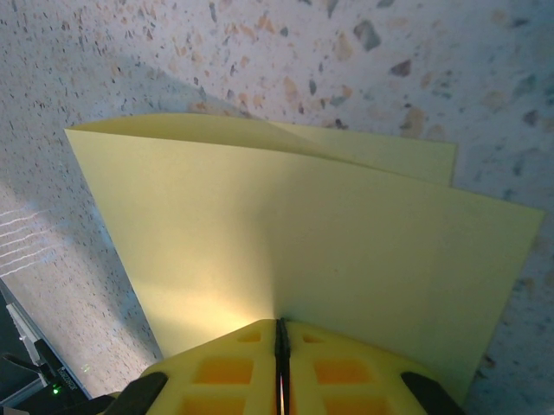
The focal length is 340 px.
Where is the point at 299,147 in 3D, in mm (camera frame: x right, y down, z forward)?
(4, -12, 66)

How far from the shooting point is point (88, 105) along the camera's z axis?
0.12 metres

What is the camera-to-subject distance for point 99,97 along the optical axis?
0.12 metres

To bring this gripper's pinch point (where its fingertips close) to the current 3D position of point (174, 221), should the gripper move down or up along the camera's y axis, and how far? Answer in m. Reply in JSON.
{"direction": "up", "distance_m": 0.032}

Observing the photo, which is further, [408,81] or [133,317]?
[133,317]

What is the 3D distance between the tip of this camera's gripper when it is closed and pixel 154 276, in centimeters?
5.3

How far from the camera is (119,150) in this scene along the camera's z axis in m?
0.09

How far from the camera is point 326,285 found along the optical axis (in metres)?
0.07

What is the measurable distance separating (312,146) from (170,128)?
0.131 ft

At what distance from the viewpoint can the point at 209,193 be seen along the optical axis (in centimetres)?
8.2

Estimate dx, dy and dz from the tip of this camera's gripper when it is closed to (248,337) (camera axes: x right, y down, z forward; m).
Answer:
(-0.008, -0.005, -0.014)

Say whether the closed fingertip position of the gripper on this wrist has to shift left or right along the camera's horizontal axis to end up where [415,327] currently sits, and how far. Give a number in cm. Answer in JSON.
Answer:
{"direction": "right", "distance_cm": 2.5}

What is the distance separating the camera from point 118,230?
4.59 inches

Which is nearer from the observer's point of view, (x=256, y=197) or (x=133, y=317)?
(x=256, y=197)

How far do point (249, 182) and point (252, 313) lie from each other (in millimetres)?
41

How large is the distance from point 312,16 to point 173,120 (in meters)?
0.04

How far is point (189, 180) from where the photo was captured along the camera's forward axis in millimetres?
84

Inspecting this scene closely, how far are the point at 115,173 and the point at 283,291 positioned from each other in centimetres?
6.1

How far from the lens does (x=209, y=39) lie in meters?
0.07

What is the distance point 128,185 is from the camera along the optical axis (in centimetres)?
9.9

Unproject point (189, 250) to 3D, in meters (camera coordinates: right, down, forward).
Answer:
(-0.026, 0.011, 0.098)

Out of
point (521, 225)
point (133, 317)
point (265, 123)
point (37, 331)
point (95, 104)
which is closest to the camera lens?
point (521, 225)

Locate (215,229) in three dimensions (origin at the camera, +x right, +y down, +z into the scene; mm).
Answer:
(-16, 5, 87)

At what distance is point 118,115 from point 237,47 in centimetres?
6.1

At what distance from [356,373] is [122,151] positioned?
8.1 cm

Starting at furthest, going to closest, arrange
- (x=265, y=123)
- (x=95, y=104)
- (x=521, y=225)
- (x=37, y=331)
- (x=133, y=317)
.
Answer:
(x=37, y=331), (x=133, y=317), (x=95, y=104), (x=265, y=123), (x=521, y=225)

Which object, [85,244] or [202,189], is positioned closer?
[202,189]
